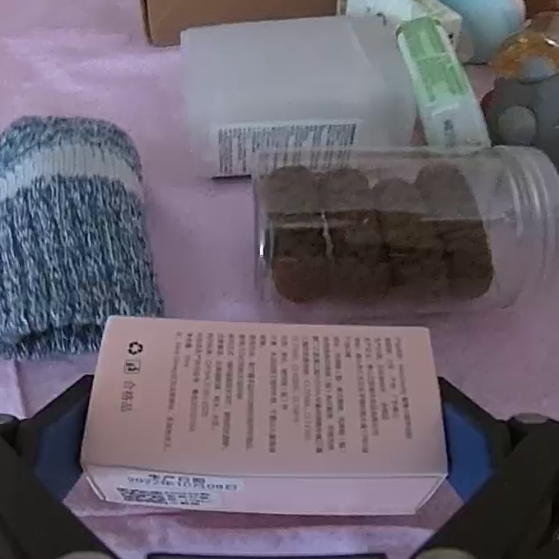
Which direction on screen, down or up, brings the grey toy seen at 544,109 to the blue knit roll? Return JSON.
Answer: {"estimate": "down"}
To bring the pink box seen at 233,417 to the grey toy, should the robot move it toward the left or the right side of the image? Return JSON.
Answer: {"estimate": "right"}
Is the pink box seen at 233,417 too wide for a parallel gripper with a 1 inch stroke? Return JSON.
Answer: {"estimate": true}
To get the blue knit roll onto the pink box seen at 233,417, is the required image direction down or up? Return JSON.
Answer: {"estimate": "down"}
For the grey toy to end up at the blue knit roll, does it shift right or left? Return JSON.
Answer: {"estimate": "left"}
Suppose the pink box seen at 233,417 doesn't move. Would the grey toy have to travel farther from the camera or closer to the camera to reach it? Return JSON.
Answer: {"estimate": "closer"}
